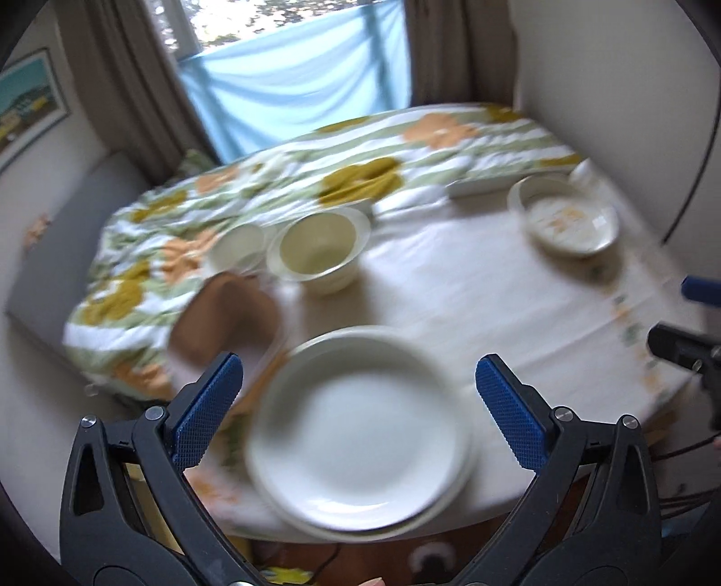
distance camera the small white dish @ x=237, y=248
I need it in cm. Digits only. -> 42.0
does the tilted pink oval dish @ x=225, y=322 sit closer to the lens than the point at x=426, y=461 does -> No
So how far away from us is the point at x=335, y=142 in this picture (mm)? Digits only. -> 1067
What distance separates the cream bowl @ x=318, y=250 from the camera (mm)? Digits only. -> 391
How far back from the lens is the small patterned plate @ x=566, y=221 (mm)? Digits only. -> 340
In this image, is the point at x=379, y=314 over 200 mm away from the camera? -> Yes
